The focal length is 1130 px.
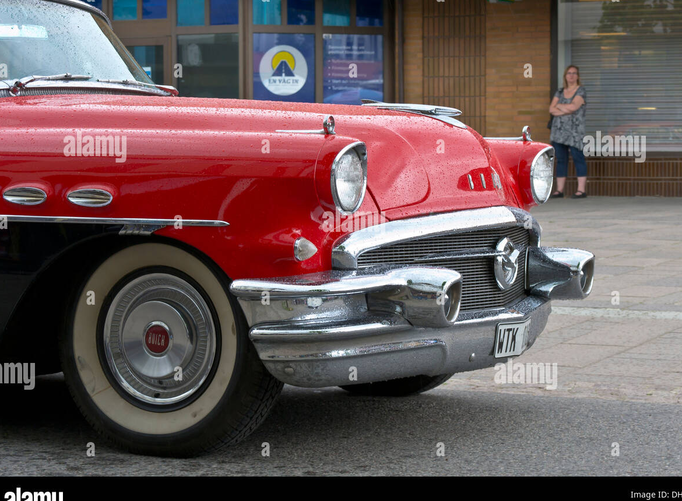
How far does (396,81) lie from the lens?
16709 millimetres

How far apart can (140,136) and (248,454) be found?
3.81 ft

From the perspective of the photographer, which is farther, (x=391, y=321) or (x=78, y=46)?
(x=78, y=46)

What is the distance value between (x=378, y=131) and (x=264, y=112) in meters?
0.42

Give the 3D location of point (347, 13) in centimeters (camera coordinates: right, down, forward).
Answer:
(10, -349, 1670)

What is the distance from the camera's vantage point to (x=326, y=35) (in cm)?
1667

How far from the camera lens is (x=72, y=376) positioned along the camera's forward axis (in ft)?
13.1

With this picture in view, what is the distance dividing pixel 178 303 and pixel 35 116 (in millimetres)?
914

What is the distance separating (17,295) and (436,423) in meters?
1.68

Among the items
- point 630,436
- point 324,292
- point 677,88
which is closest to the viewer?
point 324,292

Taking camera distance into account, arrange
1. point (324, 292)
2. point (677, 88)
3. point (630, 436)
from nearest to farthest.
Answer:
1. point (324, 292)
2. point (630, 436)
3. point (677, 88)

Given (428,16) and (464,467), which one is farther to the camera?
(428,16)

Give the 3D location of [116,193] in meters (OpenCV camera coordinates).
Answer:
(-0.75, -0.19, 3.79)

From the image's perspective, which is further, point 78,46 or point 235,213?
point 78,46

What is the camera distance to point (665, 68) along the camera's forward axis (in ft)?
51.4

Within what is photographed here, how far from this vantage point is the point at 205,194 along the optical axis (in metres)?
3.72

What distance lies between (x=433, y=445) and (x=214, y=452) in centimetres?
80

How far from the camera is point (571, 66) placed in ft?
50.8

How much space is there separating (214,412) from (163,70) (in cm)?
1374

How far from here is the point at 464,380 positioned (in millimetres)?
5365

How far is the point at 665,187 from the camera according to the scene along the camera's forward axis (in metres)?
15.5

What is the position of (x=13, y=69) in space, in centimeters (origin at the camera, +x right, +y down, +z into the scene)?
(-131, -72, 454)

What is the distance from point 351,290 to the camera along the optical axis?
3.59m
